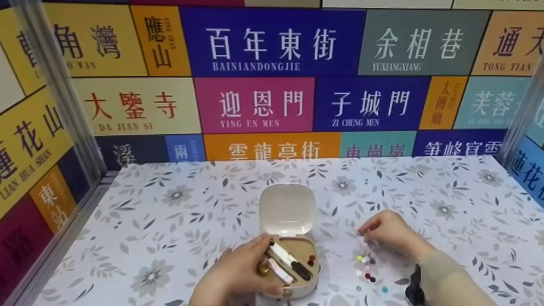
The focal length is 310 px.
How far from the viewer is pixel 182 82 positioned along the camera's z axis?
803 mm

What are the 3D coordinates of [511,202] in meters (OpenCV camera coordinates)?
(0.617, 0.128, 0.754)

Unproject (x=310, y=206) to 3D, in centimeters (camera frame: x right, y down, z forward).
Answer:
(7.9, 10.8, 63.6)

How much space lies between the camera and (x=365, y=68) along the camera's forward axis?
2.517 feet

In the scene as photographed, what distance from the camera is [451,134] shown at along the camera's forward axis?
887 millimetres

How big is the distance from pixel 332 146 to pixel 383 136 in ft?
0.502

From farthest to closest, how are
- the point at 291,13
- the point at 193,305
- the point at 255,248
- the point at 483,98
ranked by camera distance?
the point at 483,98 > the point at 291,13 > the point at 255,248 > the point at 193,305

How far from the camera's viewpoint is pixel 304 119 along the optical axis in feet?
2.818

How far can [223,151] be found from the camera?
0.921m

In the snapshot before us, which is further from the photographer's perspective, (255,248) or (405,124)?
(405,124)

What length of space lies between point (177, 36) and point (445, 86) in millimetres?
690

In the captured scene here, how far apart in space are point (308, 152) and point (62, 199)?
0.625 meters

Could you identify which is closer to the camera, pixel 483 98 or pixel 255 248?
pixel 255 248

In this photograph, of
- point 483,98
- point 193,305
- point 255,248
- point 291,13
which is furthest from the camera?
point 483,98

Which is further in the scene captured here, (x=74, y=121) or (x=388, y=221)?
(x=74, y=121)

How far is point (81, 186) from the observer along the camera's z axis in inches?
35.59

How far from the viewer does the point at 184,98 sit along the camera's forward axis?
82.8 cm

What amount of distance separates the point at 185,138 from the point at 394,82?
0.592 meters

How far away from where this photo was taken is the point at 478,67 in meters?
0.763

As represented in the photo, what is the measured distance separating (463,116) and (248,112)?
613 millimetres

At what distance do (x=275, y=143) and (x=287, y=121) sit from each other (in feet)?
0.248

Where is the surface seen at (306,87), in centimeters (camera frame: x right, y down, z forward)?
(9.0, -17.1, 80.3)

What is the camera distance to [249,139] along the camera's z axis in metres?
0.900
